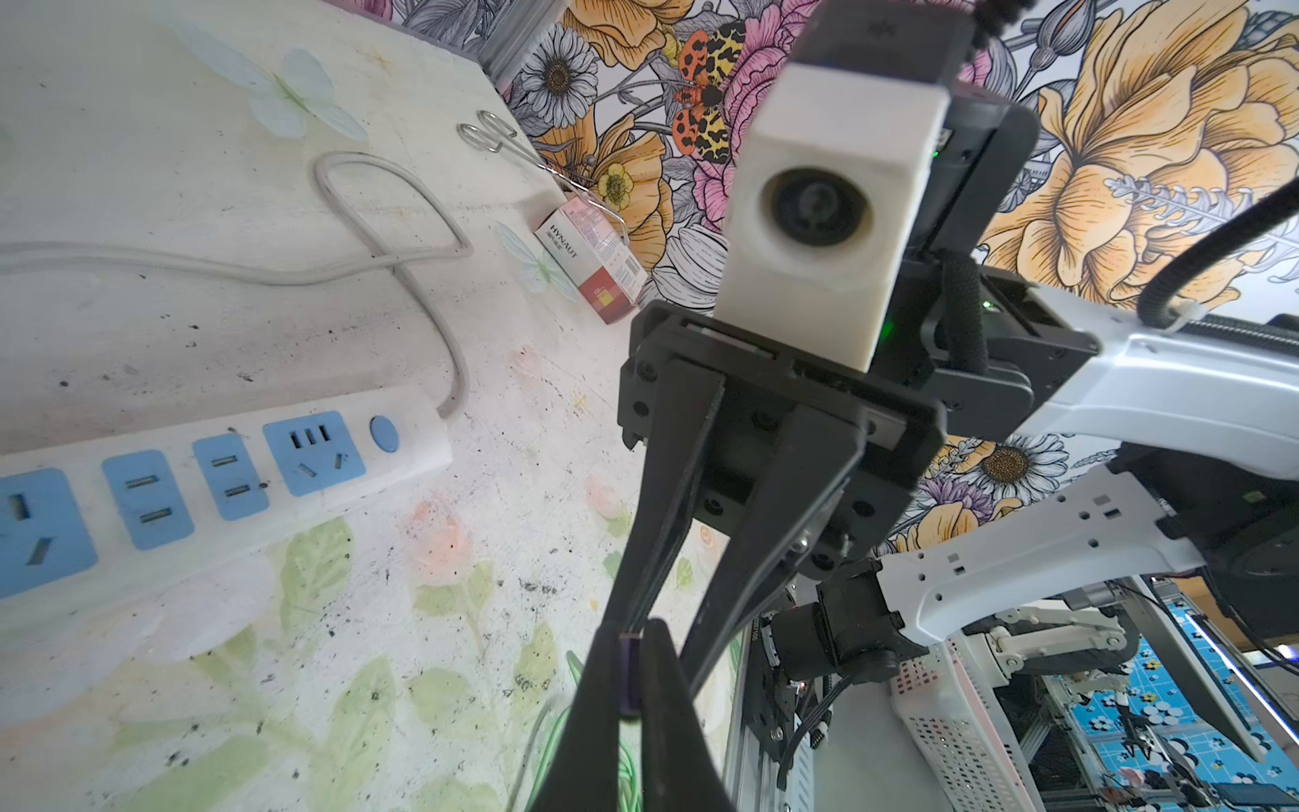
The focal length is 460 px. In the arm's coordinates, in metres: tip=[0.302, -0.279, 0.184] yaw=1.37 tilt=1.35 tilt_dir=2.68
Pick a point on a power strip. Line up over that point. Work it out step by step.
Power strip: pixel (128, 511)
Spot straight below the gripper: (292, 751)
Gap right in the picture ~ -0.088 m
Gap up in the picture ~ 0.052 m
Picture right, in the arm's axes = (cos(yaw), sin(yaw)) = (cos(1.37), sin(1.37)) = (0.199, 0.980)
Picture up, in the arm's axes = (-sin(yaw), cos(yaw)) = (-0.980, 0.199)
Move = gap right * picture right + gap up * picture up = -0.088 * (0.199, 0.980) + 0.052 * (-0.980, 0.199) = (-0.068, -0.076) m
Target = tip + move = (0.302, -0.279) + (-0.068, -0.076) = (0.234, -0.355) m
Length of the move = sqrt((-0.068)**2 + (-0.076)**2) = 0.102 m
Lined up before moving (within 0.02 m)? 0.102 >= 0.02, so no
